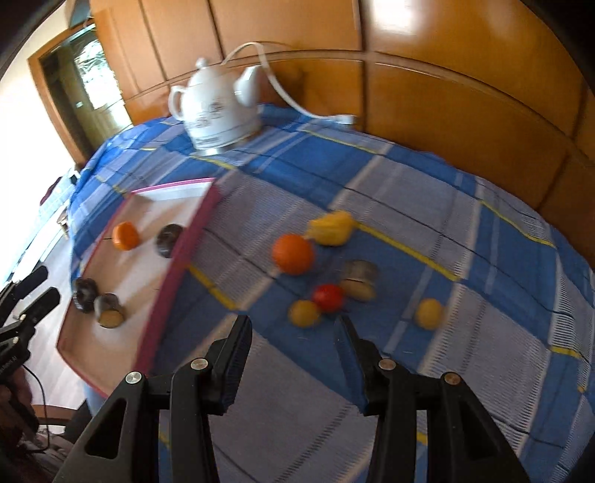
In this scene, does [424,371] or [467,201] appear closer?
[424,371]

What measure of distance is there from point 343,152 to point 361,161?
0.037 m

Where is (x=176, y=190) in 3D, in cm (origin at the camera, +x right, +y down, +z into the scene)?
(-18.2, -10.7, 31.3)

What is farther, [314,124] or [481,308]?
[314,124]

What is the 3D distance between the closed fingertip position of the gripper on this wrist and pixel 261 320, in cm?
8.4

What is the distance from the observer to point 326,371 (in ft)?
0.568

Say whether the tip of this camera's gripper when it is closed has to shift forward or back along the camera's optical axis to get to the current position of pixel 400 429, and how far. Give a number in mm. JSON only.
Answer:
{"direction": "back", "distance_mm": 84}

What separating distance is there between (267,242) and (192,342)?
135mm

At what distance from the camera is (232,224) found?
0.274 metres

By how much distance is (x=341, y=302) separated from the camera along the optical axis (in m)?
0.190

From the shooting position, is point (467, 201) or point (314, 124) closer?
point (467, 201)

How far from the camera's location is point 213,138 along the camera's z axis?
36.9 cm

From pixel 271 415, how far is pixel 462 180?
0.399 metres

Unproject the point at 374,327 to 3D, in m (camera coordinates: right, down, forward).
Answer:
(0.073, 0.061, 0.189)

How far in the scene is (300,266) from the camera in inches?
8.20

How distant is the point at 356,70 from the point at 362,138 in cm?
13.9

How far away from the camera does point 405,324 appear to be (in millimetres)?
185

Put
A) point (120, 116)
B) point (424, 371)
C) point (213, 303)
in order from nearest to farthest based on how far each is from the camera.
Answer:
point (424, 371), point (213, 303), point (120, 116)

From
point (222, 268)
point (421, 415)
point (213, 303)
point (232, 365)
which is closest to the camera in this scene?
point (232, 365)

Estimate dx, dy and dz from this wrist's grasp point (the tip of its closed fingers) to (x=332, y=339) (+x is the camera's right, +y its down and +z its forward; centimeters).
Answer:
(3.4, 3.3, 5.9)

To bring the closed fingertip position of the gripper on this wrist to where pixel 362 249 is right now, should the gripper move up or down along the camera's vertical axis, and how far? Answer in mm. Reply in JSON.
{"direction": "up", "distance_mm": 47}

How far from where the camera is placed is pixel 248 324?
0.111 meters

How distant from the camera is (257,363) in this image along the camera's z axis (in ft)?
0.597

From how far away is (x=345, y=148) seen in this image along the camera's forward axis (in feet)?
1.127

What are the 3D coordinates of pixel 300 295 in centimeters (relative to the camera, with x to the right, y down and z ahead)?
(0.8, 3.4, 21.5)

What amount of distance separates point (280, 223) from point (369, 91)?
31.1 centimetres

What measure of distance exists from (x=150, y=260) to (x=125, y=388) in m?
0.245
